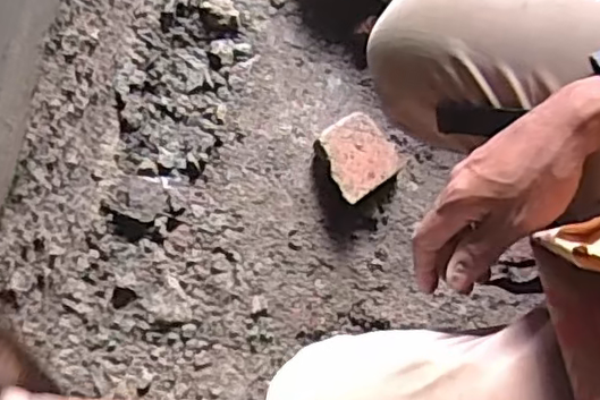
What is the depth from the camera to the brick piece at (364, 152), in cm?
84.5
